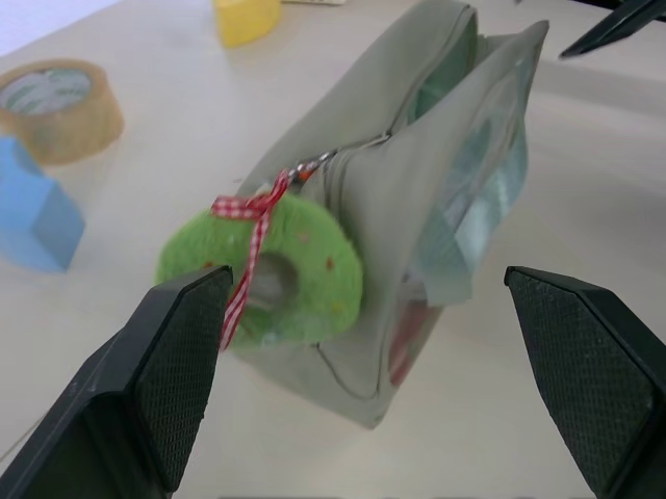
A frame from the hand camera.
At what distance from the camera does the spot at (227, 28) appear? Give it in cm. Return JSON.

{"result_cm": 48.7}

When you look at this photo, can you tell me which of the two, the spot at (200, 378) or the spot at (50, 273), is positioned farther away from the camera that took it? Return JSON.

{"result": "spot at (50, 273)"}

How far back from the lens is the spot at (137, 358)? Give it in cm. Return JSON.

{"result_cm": 6.1}

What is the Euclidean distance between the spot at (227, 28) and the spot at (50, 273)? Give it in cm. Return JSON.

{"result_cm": 34.9}

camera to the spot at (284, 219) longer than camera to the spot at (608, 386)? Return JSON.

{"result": true}

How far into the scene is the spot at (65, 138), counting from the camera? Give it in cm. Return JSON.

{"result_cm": 36.3}

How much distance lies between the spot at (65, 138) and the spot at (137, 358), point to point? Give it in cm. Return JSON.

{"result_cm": 38.7}

